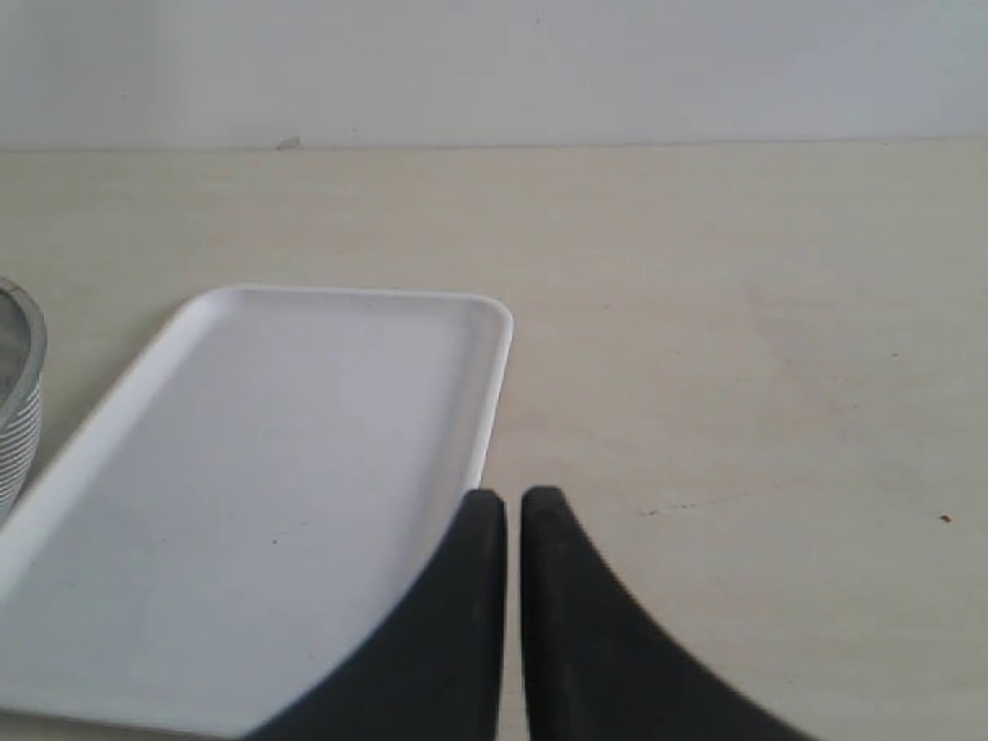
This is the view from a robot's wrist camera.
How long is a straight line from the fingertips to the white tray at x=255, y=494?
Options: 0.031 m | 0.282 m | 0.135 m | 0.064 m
0.282 m
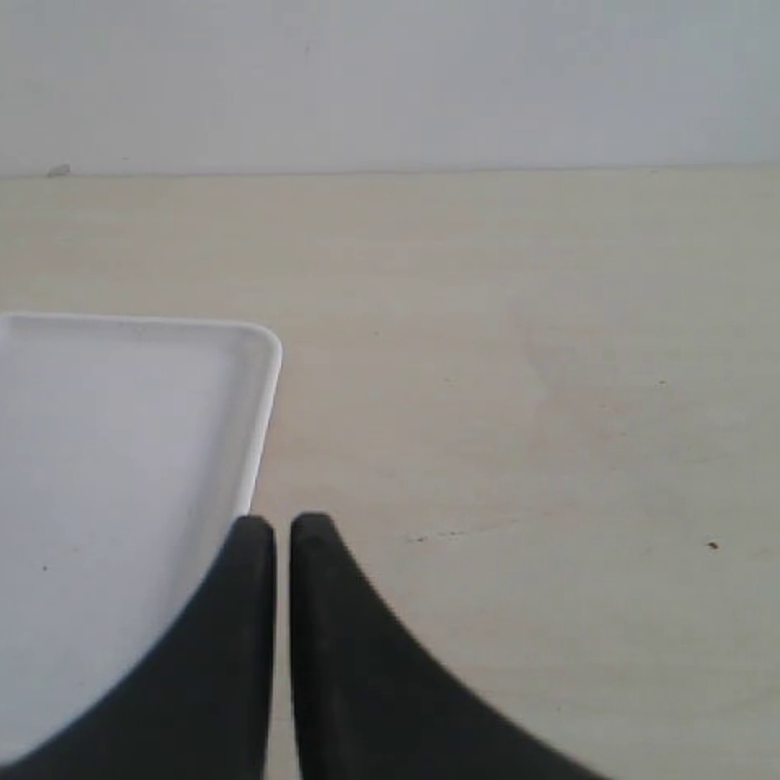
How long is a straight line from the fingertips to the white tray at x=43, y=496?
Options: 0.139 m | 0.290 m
0.290 m
